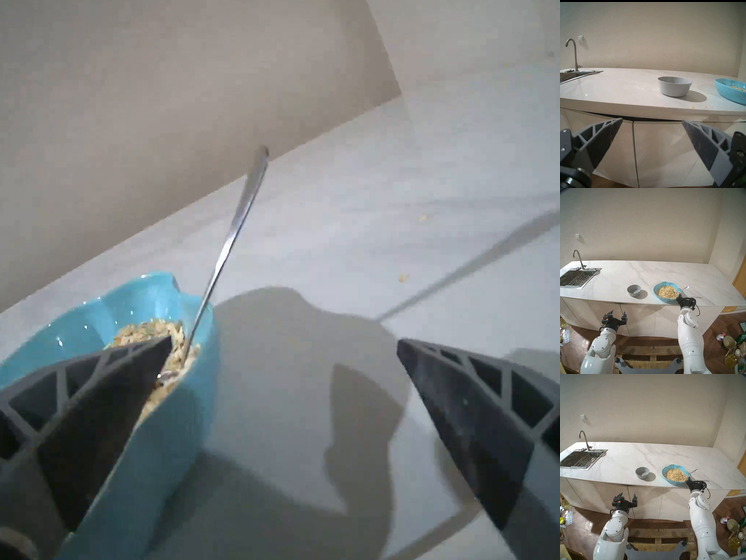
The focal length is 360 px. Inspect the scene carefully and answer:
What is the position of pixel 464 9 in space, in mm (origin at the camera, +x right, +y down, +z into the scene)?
(435, -629, 689)

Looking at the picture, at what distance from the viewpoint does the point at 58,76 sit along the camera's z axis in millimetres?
797

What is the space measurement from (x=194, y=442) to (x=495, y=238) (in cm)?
19.2

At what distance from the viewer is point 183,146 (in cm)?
94.6

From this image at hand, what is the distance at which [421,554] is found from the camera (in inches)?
3.57

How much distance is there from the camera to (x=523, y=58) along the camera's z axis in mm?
652

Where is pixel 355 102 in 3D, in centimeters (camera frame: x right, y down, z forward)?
(23.5, -54.7, 102.9)

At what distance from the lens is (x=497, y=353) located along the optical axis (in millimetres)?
134

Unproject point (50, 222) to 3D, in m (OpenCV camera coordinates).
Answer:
(-0.626, -0.148, 0.914)

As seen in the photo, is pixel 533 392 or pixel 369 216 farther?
pixel 369 216

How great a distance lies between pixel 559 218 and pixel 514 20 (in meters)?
0.754

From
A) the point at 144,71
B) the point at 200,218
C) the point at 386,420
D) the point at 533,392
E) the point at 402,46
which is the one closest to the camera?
the point at 533,392

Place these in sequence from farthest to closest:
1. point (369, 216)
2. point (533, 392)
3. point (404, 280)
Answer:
point (369, 216) → point (404, 280) → point (533, 392)

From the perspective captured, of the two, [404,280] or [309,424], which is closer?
[309,424]

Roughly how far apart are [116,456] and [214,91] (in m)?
1.015

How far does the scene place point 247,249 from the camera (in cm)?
38.2

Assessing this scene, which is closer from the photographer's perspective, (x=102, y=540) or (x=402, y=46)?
(x=102, y=540)

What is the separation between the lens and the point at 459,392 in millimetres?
79

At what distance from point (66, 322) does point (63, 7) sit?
932mm

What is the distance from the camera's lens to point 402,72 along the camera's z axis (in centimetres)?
99.7

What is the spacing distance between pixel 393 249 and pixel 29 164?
0.996 meters

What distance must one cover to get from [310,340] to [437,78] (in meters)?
1.011

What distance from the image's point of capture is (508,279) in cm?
16.3
